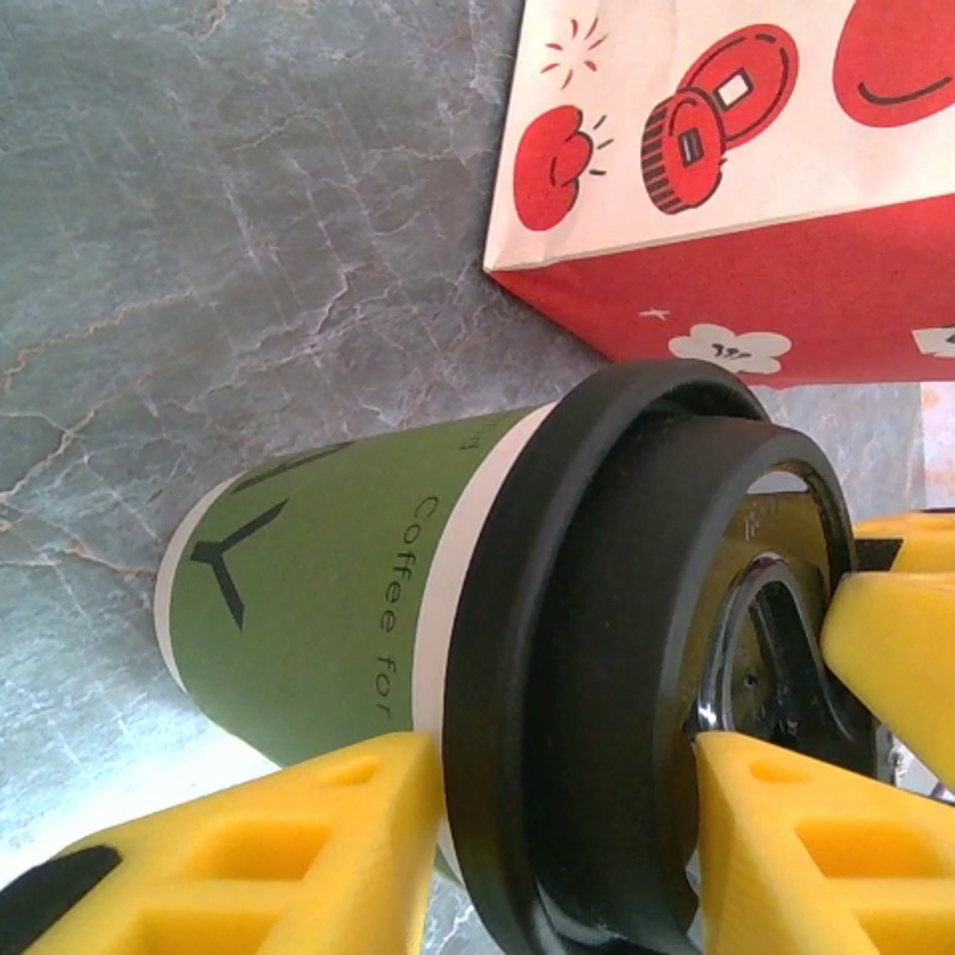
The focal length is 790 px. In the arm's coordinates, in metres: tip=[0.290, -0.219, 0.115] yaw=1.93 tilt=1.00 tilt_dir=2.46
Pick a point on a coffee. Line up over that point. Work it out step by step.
Coffee: pixel (351, 597)
Spot straight below the gripper: (221, 672)
Error right in the picture ≈ -0.008 m (measured parallel to the ground, though from here the point appears right of the landing spot)
Error up in the picture ≈ 0.019 m
Picture right, in the arm's axes = (cos(yaw), sin(yaw)) = (cos(1.93), sin(1.93)) = (-0.352, 0.936)
Picture up, in the arm's axes = (-sin(yaw), cos(yaw)) = (-0.936, -0.352)
Move = error right × picture right + error up × picture up = -0.008 × (-0.352, 0.936) + 0.019 × (-0.936, -0.352) = (-0.015, -0.014) m
Goal = tip + move = (0.290, -0.219) + (-0.015, -0.014) = (0.275, -0.233) m
Length of the move = √((-0.015)² + (-0.014)²) = 0.021 m
Lined up already (within 0.02 m)? 0.021 ≥ 0.02, so no
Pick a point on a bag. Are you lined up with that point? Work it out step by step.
Bag: pixel (876, 259)
Spot straight below the gripper: (221, 672)
Error right in the picture ≈ 0.118 m
Error up in the picture ≈ 0.084 m
Picture right, in the arm's axes = (cos(yaw), sin(yaw)) = (cos(1.93), sin(1.93)) = (-0.352, 0.936)
Picture up, in the arm's axes = (-sin(yaw), cos(yaw)) = (-0.936, -0.352)
Move = error right × picture right + error up × picture up = 0.118 × (-0.352, 0.936) + 0.084 × (-0.936, -0.352) = (-0.120, 0.081) m
Goal = tip + move = (0.290, -0.219) + (-0.120, 0.081) = (0.170, -0.138) m
Length of the move = √((-0.120)² + 0.081²) = 0.145 m
Lined up (within 0.02 m)? 0.145 ≥ 0.02, so no
